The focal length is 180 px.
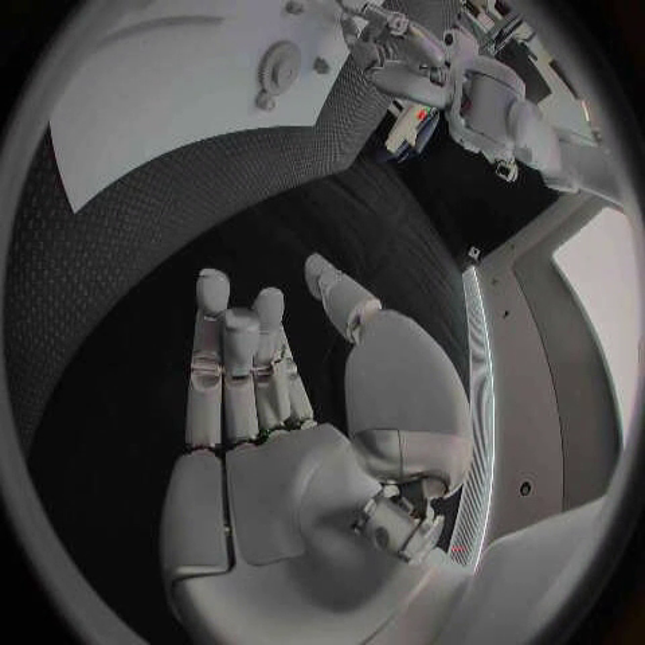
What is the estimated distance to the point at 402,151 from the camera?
1380mm

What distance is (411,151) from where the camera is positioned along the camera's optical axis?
130.5 cm

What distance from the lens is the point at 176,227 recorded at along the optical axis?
204mm

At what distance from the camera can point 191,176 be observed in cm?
16.9

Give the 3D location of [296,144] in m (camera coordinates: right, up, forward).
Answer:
(-0.044, 0.290, 0.299)

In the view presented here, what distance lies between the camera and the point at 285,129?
9.56 inches

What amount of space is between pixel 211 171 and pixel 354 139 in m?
0.49

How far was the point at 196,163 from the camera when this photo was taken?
0.532 feet

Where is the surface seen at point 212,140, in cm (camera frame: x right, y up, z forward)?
(-13.0, 18.0, 15.7)

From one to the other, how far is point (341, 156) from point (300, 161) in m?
0.25

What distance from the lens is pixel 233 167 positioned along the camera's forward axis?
0.22 m

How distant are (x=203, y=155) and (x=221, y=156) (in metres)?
0.03

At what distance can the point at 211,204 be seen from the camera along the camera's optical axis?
24.0cm

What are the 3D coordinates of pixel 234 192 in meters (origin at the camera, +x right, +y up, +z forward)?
(-0.147, 0.183, 0.268)

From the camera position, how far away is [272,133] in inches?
9.01
